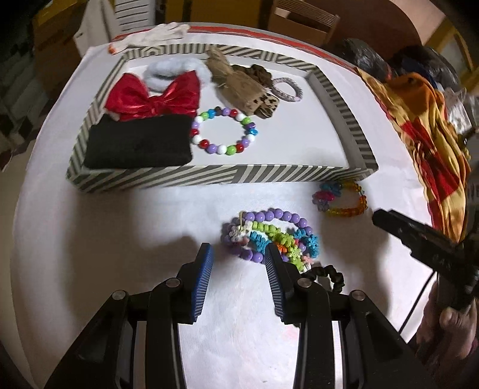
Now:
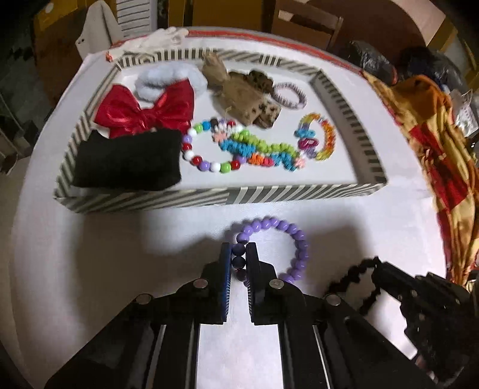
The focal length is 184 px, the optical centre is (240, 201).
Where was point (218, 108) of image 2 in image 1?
[221, 99]
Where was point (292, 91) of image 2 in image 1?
[289, 85]
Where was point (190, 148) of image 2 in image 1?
[197, 133]
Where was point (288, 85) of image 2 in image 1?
[285, 79]
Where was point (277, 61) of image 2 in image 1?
[275, 57]
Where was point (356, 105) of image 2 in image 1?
[349, 99]
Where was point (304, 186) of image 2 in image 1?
[302, 166]
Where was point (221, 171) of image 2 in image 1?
[226, 153]
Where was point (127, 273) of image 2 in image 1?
[136, 249]
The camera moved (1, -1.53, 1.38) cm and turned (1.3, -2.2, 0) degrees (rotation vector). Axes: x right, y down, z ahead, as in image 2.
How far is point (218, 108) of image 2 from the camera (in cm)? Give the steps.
In image 1: (221, 99)
Lens distortion: too large to triangulate
Estimated depth ≈ 19.2 cm
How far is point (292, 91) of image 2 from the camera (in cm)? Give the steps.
In image 1: (289, 85)
Lens distortion: too large to triangulate
Estimated depth ≈ 23.7 cm
